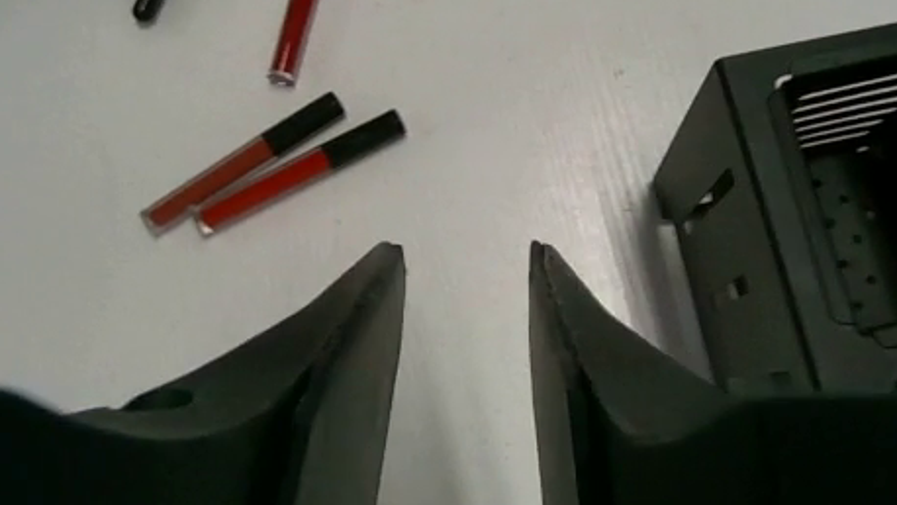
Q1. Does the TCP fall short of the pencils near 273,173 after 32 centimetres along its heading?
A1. nope

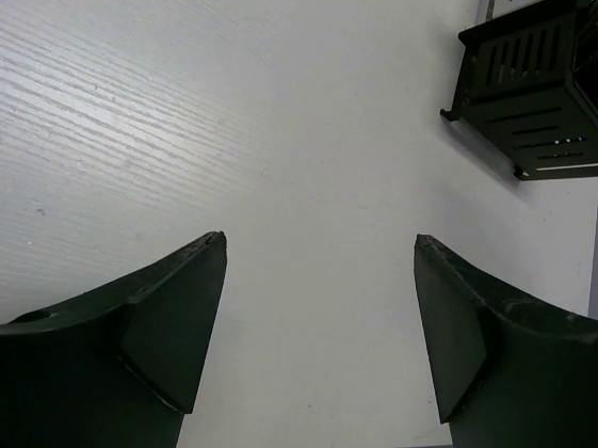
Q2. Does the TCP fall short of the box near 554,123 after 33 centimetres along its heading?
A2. nope

